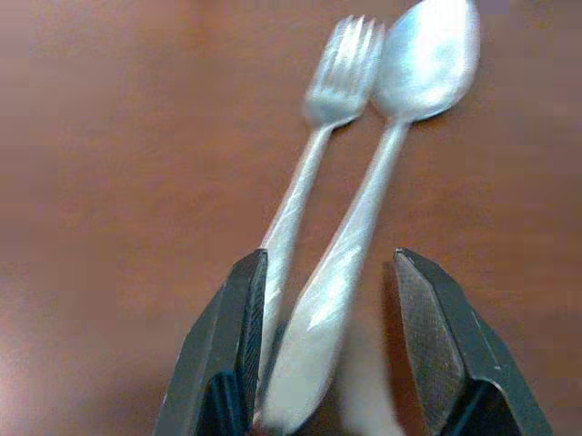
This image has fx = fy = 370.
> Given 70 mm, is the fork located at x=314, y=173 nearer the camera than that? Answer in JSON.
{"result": false}
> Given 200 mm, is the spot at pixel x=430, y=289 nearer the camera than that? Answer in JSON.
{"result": true}
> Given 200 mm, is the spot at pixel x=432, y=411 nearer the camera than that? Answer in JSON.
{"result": true}
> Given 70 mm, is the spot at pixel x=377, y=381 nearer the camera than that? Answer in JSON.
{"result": false}
